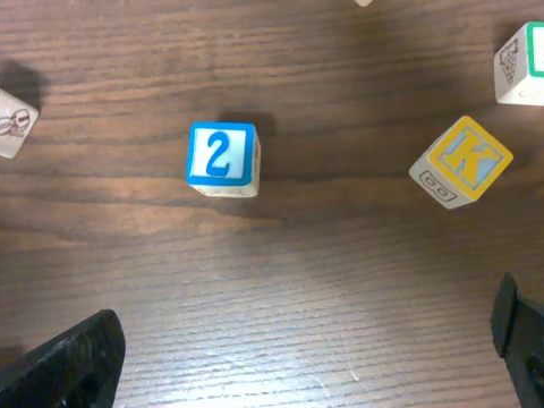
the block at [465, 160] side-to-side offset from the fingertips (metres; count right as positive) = 0.075
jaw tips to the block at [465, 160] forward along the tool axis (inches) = 3.5
